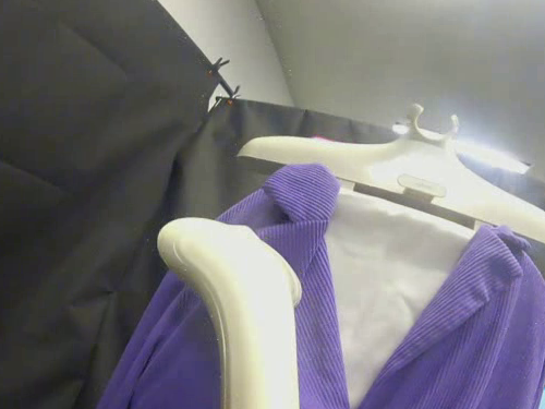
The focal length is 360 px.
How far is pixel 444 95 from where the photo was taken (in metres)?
2.543

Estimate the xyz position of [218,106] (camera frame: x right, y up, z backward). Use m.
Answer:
(-0.193, 0.427, -1.283)

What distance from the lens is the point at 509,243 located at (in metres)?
0.258

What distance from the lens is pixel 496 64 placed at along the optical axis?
1.982 metres

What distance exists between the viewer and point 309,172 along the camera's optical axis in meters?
0.300

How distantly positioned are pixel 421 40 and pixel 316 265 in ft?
8.614

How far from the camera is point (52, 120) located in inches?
27.86

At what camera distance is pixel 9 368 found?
502 mm

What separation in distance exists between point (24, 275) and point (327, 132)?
866 mm

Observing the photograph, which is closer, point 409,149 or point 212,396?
point 212,396

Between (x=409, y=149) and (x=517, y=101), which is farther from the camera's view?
(x=517, y=101)

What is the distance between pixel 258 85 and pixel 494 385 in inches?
105.52

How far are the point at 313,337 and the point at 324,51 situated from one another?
3.008 m

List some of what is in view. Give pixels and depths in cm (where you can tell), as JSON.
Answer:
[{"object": "garment steamer", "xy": [253, 352], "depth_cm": 11.8}, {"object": "white inner shirt", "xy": [384, 298], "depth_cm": 25.8}, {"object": "purple ribbed jacket", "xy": [455, 385], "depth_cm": 19.3}, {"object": "white hanger", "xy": [411, 172]}]

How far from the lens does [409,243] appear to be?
0.918 ft

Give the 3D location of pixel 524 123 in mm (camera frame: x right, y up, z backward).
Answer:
(1963, 868, -2263)

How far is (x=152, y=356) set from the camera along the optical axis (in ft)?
0.775

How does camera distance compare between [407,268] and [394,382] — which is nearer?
[394,382]
